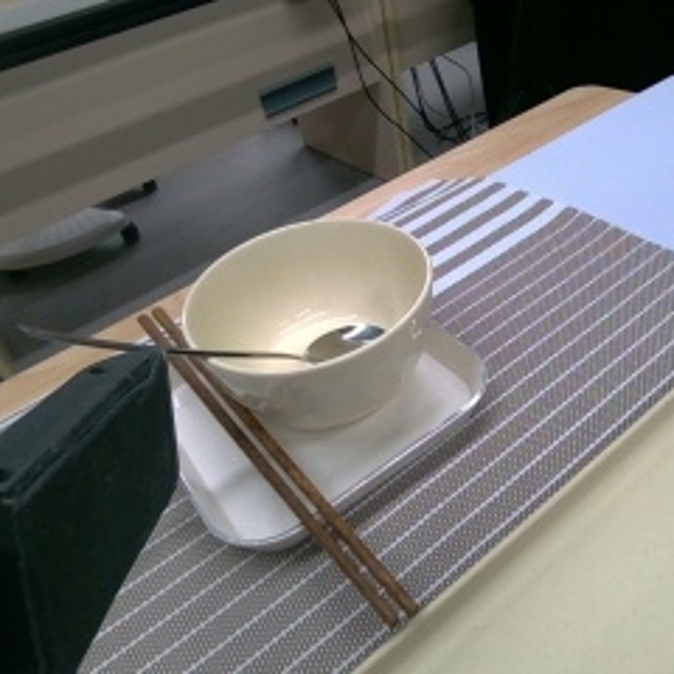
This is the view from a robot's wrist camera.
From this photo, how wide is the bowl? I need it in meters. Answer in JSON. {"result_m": 0.115}
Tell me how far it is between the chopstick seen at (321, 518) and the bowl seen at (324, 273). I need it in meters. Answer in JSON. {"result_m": 0.140}
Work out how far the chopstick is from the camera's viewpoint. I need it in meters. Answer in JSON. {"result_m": 0.256}
